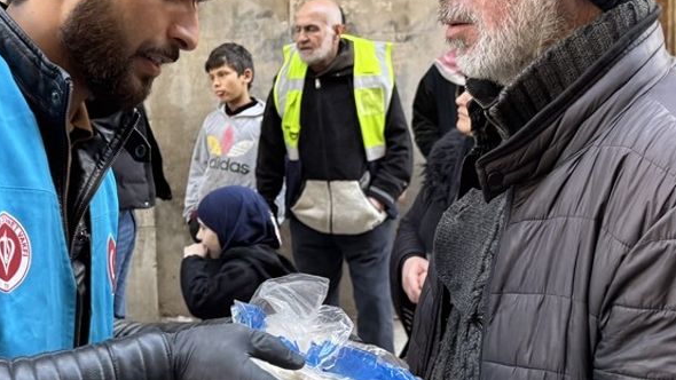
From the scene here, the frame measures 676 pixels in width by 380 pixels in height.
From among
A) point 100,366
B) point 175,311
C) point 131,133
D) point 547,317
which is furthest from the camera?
point 175,311

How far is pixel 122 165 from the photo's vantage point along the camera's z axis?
5695 millimetres

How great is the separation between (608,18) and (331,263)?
4607 millimetres

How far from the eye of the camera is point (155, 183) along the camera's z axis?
604 centimetres

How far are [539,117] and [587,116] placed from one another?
0.23 feet

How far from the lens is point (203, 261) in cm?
435

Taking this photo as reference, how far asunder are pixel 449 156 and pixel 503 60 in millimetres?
3029

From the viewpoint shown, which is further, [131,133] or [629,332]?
[131,133]

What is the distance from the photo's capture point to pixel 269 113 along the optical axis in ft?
20.4

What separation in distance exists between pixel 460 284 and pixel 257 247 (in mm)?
2478

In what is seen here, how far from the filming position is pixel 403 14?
297 inches

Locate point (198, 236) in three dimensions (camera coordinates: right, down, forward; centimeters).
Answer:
(-56, 19, 446)

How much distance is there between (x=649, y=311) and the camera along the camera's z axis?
4.90 ft

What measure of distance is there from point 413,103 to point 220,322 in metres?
5.83

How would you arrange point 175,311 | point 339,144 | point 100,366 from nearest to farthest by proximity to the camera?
point 100,366, point 339,144, point 175,311

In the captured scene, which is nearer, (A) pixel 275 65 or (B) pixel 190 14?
(B) pixel 190 14

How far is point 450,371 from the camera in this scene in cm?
181

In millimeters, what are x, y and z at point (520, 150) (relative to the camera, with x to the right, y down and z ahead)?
(275, -60, 1728)

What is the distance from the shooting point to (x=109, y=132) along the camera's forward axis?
74.5 inches

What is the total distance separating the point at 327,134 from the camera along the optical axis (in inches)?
242

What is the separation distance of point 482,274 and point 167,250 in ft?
18.6

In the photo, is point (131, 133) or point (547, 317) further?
point (131, 133)

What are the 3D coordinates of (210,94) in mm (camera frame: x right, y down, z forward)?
(-836, -626, 7206)
